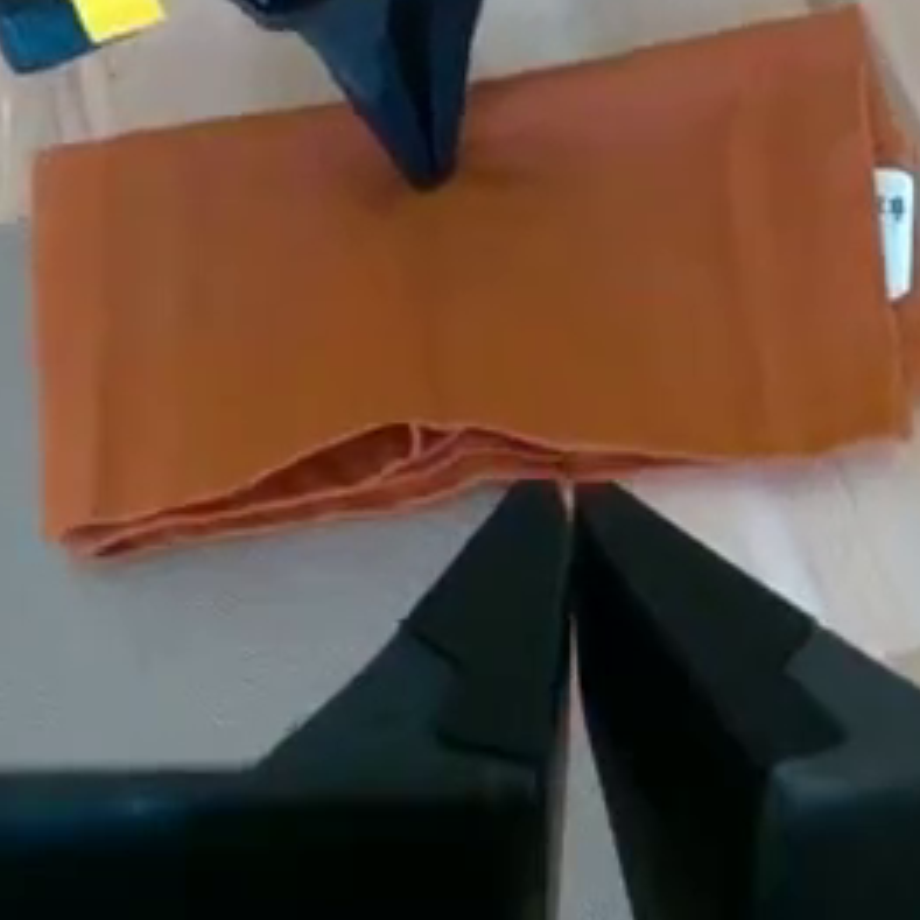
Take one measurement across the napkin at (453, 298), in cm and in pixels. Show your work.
Physical size ~ 22.3 cm
Edge pixels: (38, 373), (875, 223)
Apparent size = sqrt((875 - 38)**2 + (373 - 223)**2) = 850 px
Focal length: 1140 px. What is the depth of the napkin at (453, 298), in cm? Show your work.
Depth = focal length * physical size / apparent size = 1140 * 22.3 / 850 = 29.9 cm
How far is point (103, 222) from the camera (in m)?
0.317
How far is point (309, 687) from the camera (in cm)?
27.8
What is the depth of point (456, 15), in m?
0.283
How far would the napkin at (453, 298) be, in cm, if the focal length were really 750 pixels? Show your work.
Depth = focal length * physical size / apparent size = 750 * 22.3 / 850 = 19.7 cm
